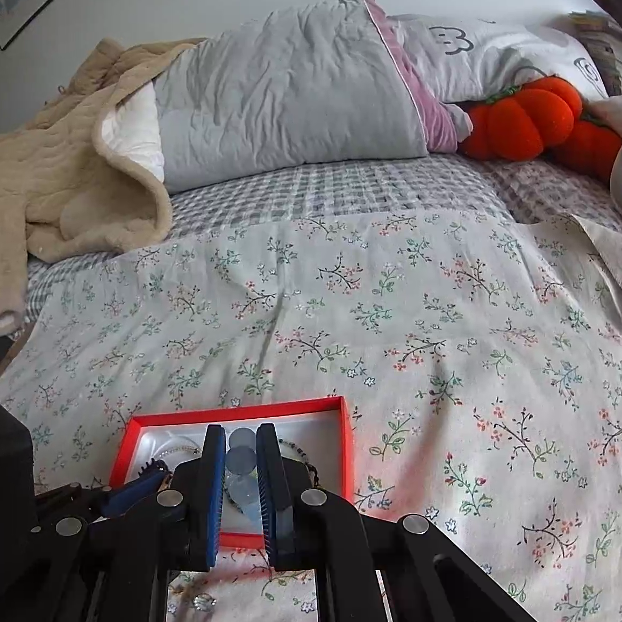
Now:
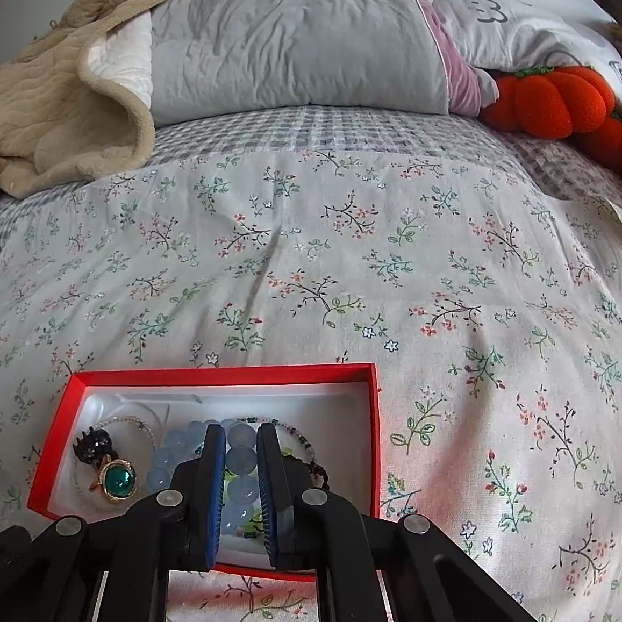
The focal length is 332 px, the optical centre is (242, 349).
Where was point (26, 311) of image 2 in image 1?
[75, 369]
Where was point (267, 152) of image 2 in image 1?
[269, 224]
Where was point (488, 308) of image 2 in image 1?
[452, 341]
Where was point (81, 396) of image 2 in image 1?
[138, 435]
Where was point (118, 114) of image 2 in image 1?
[135, 188]
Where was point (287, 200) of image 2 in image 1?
[288, 267]
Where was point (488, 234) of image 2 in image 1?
[458, 273]
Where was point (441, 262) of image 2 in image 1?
[416, 305]
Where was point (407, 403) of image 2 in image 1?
[381, 423]
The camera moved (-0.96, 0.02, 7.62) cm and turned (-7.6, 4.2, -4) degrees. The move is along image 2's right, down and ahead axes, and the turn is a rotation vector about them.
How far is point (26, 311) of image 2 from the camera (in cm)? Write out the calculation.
Match in image 1: (75, 369)
Lens distortion: too large to triangulate
Depth ≈ 33.8 cm
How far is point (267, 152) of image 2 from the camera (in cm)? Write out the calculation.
Match in image 1: (269, 224)
Lens distortion: too large to triangulate
Depth ≈ 34.0 cm
